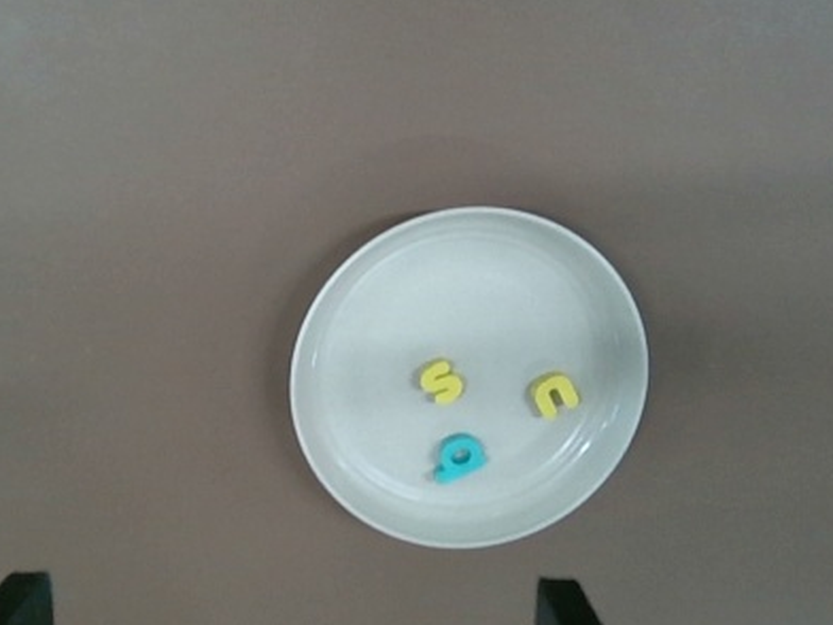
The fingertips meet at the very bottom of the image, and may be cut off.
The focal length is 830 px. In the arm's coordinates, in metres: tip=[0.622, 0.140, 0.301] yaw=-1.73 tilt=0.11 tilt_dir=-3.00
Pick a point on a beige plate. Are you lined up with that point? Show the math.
Beige plate: at (372, 294)
Where the gripper would land: (312, 283)
Gap right in the image ≈ 0.033 m
Gap up in the image ≈ -0.005 m
Image right, in the arm's axes = (cos(yaw), sin(yaw)) = (cos(-1.73), sin(-1.73)) = (-0.159, -0.987)
Image up, in the arm's axes = (-sin(yaw), cos(yaw)) = (0.987, -0.159)
Move = gap right × image right + gap up × image up = 0.033 × (-0.159, -0.987) + (-0.005) × (0.987, -0.159) = (-0.010, -0.032) m
Target = tip + move = (0.622, 0.140) + (-0.010, -0.032) = (0.612, 0.108) m
Length of the move = √((-0.010)² + (-0.032)²) = 0.034 m
Lined up (within 0.02 m)? 0.034 ≥ 0.02, so no
